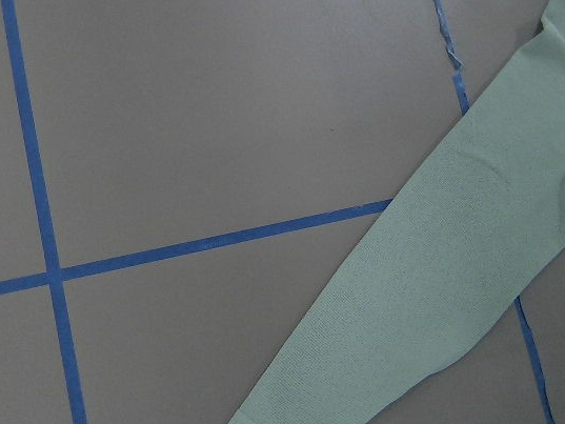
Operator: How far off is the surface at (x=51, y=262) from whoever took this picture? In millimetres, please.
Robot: 386 mm
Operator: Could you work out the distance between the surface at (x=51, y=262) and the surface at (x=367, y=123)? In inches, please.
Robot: 11.9 in
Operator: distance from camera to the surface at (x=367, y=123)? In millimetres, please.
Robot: 464 mm
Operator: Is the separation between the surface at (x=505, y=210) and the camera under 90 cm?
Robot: yes
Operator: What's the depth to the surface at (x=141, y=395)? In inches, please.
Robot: 15.2 in
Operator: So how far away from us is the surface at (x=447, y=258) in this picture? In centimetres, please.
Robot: 45.9 cm
